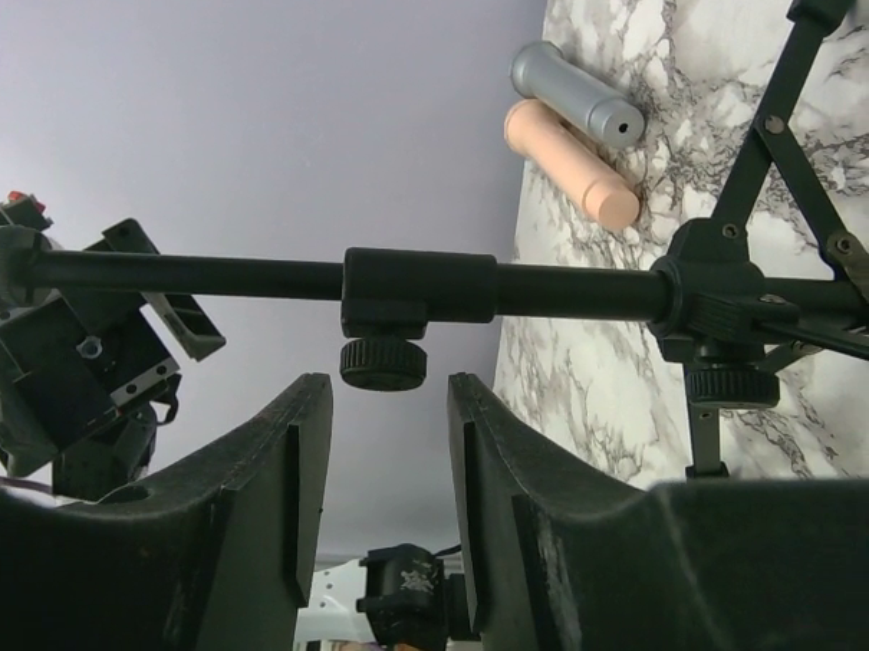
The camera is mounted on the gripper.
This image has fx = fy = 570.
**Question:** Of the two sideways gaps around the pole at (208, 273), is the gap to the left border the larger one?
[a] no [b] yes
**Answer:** a

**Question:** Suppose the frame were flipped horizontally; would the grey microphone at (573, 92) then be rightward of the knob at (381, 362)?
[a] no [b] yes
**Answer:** a

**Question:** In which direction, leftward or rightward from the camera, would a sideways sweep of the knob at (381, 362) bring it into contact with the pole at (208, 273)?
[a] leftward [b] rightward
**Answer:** a

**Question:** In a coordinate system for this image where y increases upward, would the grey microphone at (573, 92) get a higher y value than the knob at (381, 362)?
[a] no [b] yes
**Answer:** b

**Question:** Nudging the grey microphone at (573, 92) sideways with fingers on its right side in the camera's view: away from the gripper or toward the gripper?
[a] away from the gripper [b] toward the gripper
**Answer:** b

